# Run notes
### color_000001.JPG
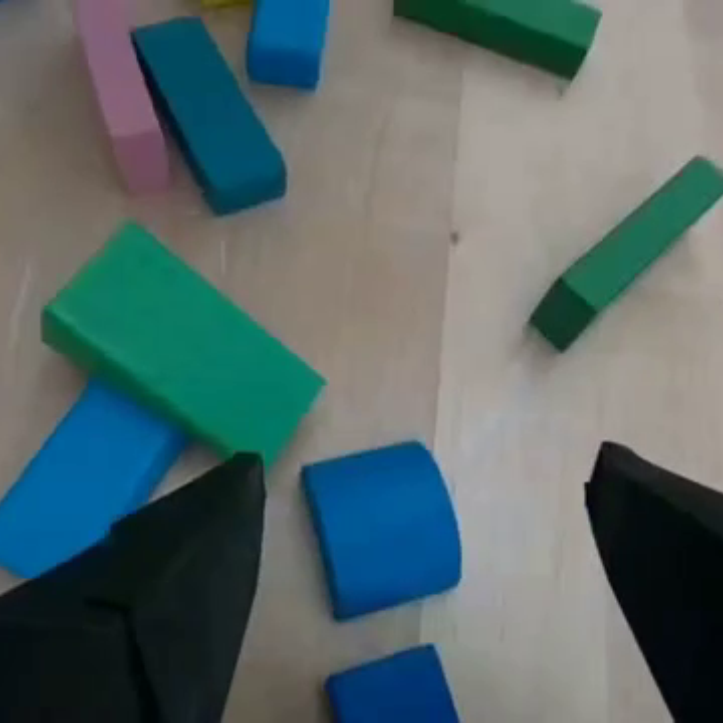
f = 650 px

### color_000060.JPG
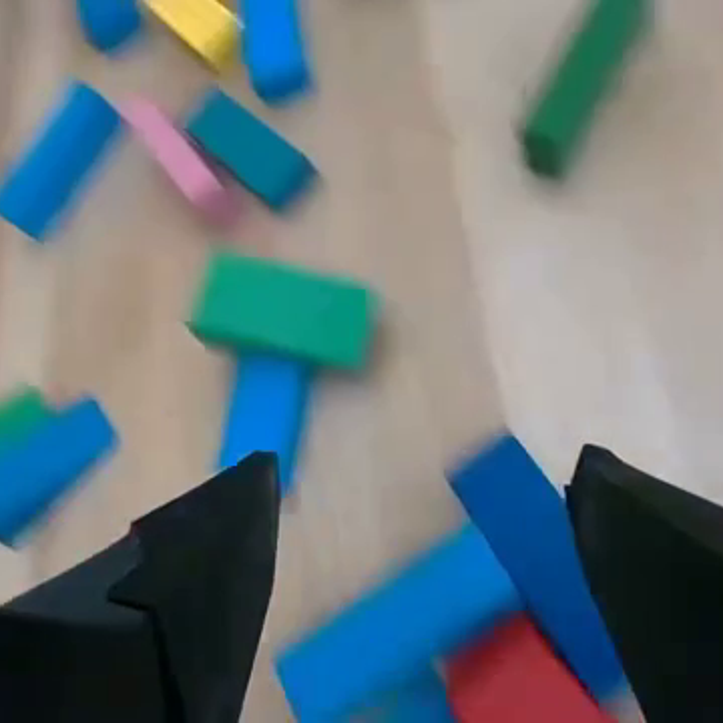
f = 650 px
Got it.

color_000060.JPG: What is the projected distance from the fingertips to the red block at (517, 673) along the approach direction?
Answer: About 30 mm.
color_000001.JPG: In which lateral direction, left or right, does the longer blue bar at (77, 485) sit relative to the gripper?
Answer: Left.
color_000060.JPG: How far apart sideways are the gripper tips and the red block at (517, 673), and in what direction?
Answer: Right: 27 mm.
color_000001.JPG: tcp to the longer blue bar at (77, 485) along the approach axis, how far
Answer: About 31 mm.
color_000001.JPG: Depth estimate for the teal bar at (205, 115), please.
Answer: About 197 mm.
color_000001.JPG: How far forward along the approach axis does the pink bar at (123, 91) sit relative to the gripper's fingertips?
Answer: About 104 mm.
